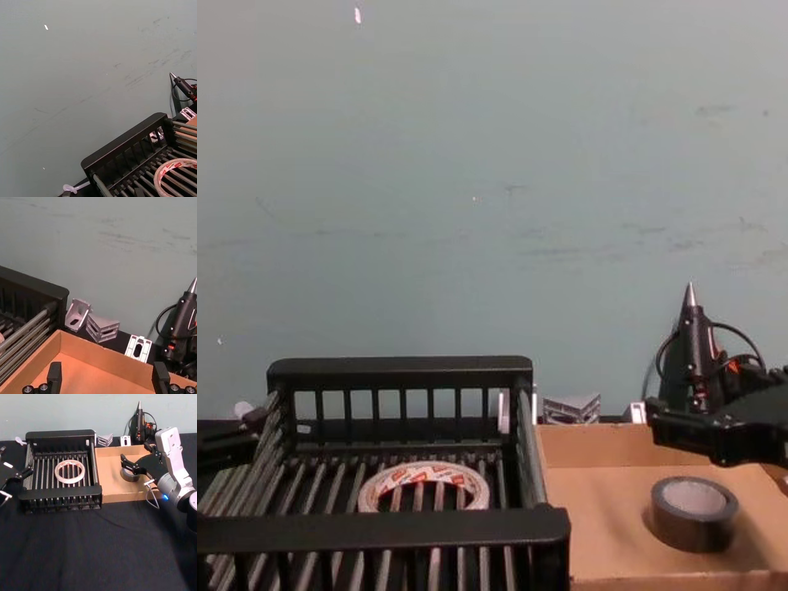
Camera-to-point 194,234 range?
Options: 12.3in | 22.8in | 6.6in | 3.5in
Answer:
12.3in
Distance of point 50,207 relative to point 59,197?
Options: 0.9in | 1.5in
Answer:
0.9in
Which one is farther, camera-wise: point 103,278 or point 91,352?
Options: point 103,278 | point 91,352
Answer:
point 103,278
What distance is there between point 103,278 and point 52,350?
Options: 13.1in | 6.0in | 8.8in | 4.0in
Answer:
6.0in
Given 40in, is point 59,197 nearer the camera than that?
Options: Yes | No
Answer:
Yes
